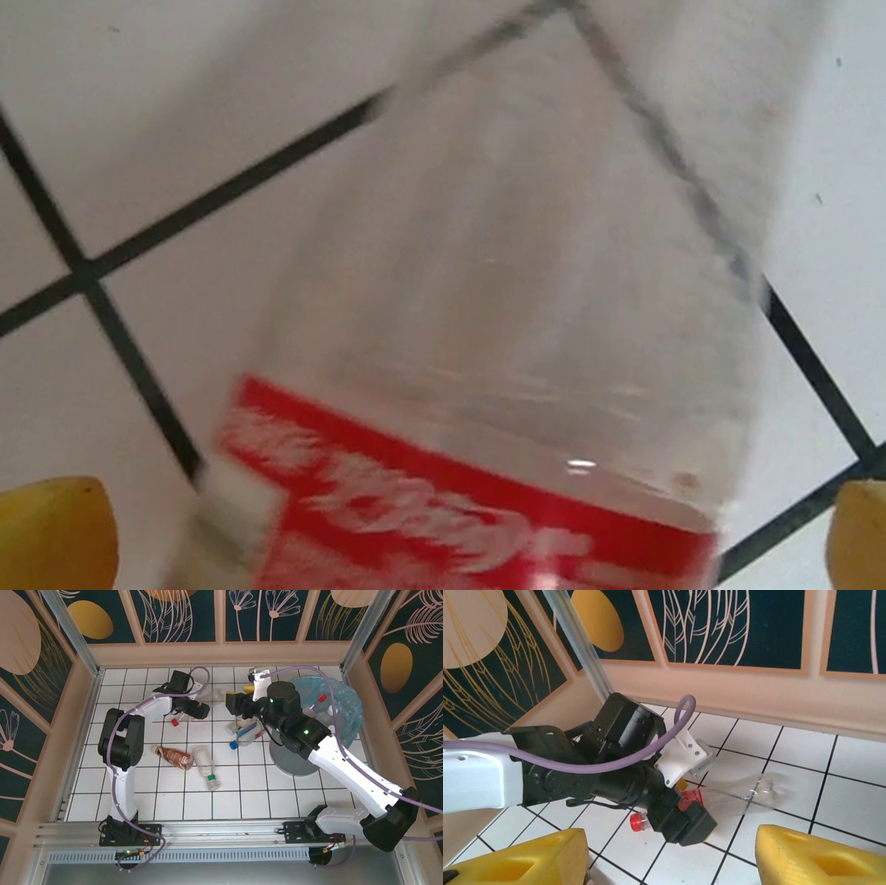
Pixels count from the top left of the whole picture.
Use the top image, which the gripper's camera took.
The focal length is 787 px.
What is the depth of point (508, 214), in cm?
13.9
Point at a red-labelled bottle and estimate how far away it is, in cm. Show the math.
Position in the image: (526, 309)
Opposite edges: (350, 173), (760, 301)
Apparent size = √((760 - 350)² + (301 - 173)²) = 430 px
Real size ≈ 7.6 cm
Distance = focal length · real size / apparent size = 787 · 7.6 / 430 = 13.9 cm
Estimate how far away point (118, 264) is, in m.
0.135
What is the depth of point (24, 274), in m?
0.134
